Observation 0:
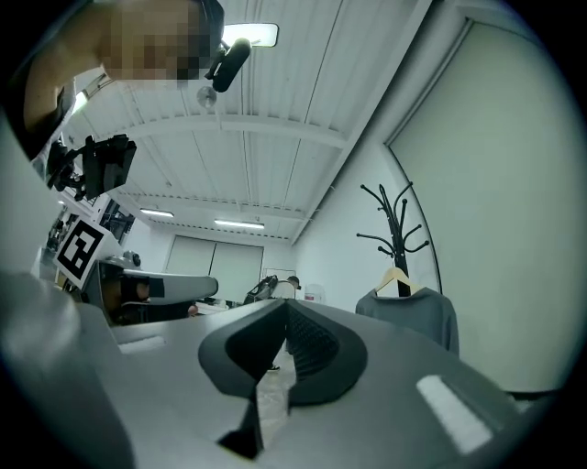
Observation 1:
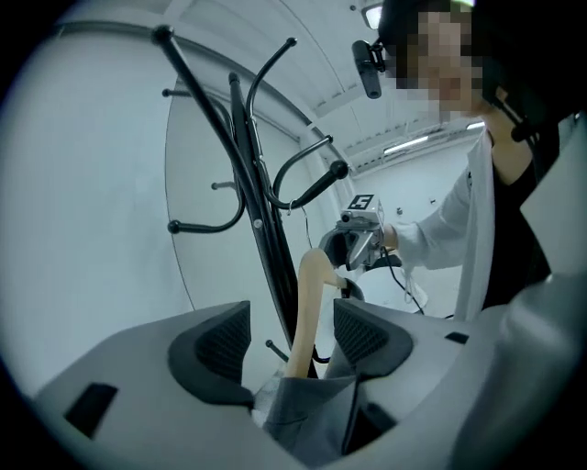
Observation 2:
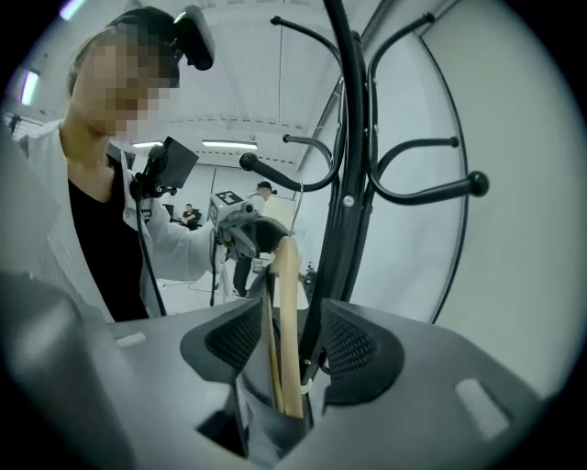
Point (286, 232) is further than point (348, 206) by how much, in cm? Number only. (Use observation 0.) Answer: 269
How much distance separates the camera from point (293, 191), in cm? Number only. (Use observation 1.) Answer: 129
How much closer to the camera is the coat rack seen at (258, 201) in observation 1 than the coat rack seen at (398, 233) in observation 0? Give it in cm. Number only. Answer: 38
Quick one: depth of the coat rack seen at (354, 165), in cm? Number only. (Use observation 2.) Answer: 14
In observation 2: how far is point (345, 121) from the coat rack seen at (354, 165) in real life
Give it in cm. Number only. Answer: 6
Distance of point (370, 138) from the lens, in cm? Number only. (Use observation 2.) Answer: 14
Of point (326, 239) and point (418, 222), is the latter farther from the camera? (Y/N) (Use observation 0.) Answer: N
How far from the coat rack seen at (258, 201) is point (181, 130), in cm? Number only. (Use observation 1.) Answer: 84
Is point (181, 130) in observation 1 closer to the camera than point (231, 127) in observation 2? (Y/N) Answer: Y
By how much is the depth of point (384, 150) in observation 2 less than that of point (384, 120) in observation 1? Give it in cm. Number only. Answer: 137
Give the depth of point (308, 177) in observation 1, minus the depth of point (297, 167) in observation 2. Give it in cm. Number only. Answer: -214
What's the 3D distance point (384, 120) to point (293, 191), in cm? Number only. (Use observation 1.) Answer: 256
